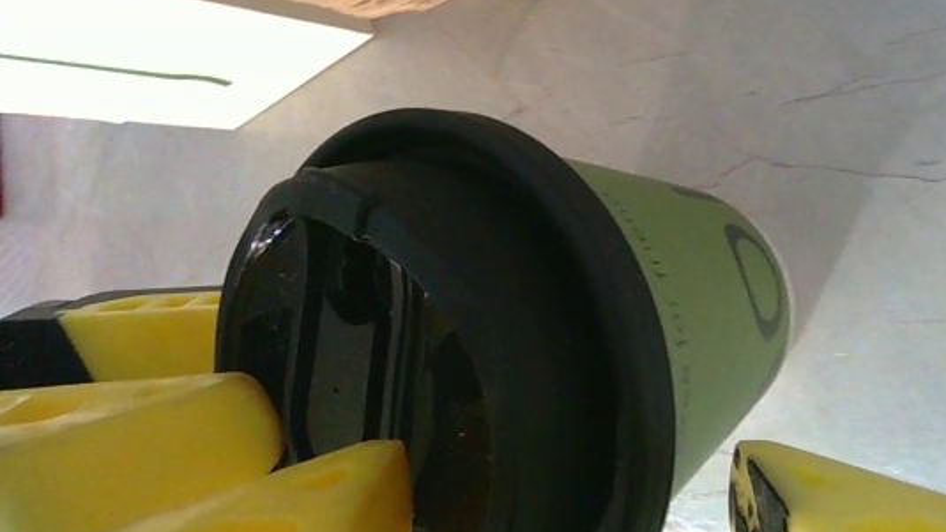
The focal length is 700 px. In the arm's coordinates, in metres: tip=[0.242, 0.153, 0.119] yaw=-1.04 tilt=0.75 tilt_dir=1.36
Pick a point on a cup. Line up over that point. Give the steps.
Cup: pixel (690, 301)
Where the gripper would land: (568, 476)
Error right in the image ≈ 0.007 m
Error up in the image ≈ 0.022 m
Image right, in the arm's axes = (cos(yaw), sin(yaw)) = (cos(-1.04), sin(-1.04)) = (0.506, -0.862)
Image up, in the arm's axes = (-sin(yaw), cos(yaw)) = (0.862, 0.506)
Move = error right × image right + error up × image up = 0.007 × (0.506, -0.862) + 0.022 × (0.862, 0.506) = (0.023, 0.005) m
Goal = tip + move = (0.242, 0.153) + (0.023, 0.005) = (0.265, 0.158) m
Length of the move = √(0.023² + 0.005²) = 0.024 m
Lined up to begin with (within 0.02 m)? 0.024 ≥ 0.02, so no
